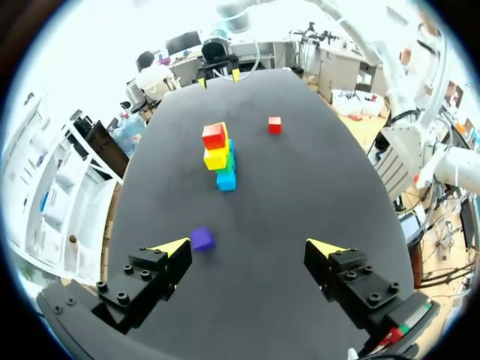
Tell me the distance between the blue cube @ [226, 180] and the yellow cube @ [214, 157]. -> 5.7 cm
the red cube @ [214, 134] broader than 6.7 cm
(yes/no) -> No
For this image, determine the depth of the blue cube @ [226, 180]. -> 28.7 cm
What is the true 3D distance from the purple cube @ [202, 239] to the red cube @ [214, 134]? -> 16.4 cm
